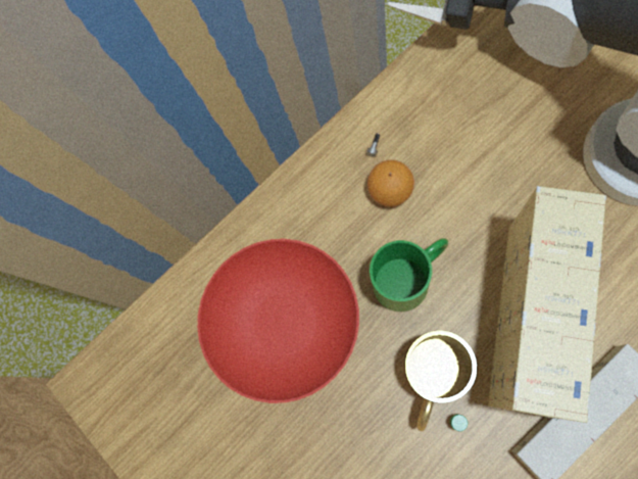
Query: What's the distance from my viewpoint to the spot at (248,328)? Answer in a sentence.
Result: It's 786 millimeters away.
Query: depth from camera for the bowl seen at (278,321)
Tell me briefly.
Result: 784 millimeters or so.
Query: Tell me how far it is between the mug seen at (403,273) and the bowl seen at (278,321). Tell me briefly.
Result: Estimated: 171 millimeters.
